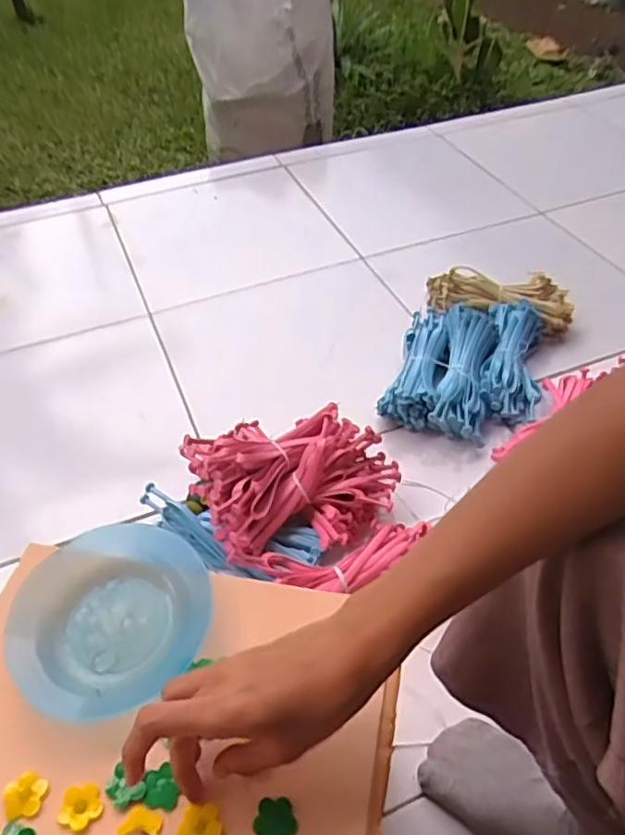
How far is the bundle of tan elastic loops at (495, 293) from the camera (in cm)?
100.0
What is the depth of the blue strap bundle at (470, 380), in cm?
89.9
